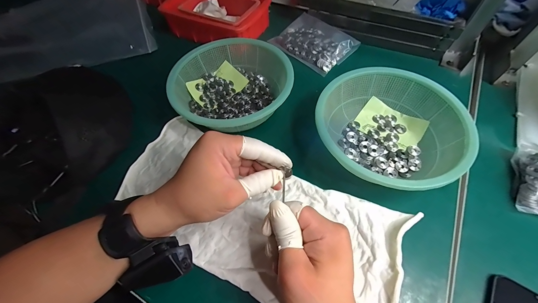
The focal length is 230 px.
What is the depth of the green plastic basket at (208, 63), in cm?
37.3
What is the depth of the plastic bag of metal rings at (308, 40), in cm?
46.1
